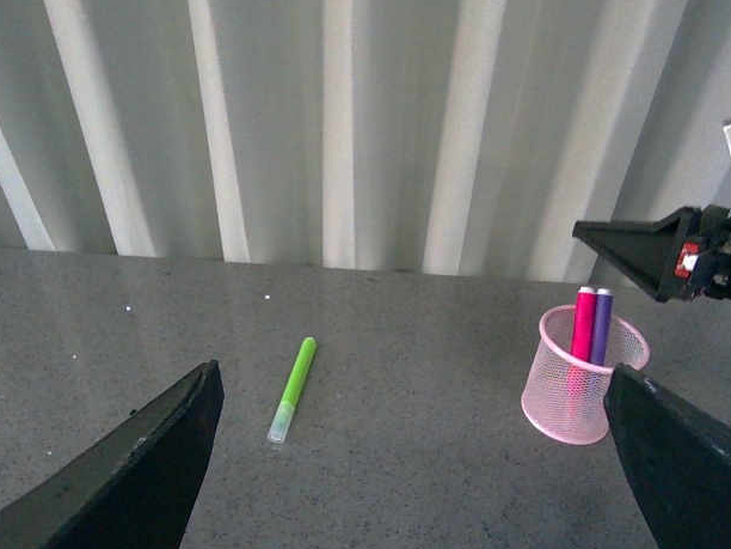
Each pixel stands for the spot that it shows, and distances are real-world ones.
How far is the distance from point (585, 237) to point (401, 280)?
0.344 meters

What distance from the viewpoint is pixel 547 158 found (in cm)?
62.8

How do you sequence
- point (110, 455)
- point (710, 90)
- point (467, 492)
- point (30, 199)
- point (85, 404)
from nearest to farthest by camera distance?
point (110, 455)
point (467, 492)
point (85, 404)
point (710, 90)
point (30, 199)

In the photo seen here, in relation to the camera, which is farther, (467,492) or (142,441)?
(467,492)

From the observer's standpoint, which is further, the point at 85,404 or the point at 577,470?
the point at 85,404

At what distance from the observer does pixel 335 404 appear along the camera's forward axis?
46.0 cm

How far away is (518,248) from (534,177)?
110 millimetres

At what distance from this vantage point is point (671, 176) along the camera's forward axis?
61.8 cm

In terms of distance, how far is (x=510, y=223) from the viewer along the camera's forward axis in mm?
682

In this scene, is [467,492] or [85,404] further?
[85,404]

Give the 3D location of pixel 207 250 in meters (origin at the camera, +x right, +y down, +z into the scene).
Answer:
(-0.242, -0.036, 0.728)

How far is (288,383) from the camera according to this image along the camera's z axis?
47.0cm

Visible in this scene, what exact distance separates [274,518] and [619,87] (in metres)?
0.560

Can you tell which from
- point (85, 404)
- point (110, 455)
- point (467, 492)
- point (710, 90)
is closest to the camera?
point (110, 455)

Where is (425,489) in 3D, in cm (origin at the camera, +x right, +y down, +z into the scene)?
(4.9, 17.5, 38.4)

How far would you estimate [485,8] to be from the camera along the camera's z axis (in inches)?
19.44

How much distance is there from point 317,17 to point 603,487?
0.548 meters

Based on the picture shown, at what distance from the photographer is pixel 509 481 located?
0.394 metres

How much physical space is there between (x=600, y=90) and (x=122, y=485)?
621 mm

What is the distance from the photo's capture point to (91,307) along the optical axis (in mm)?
581

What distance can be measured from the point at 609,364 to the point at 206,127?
1.704 feet

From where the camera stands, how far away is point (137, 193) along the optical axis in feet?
2.098

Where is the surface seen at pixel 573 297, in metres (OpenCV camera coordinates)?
(0.285, 0.031, 0.649)
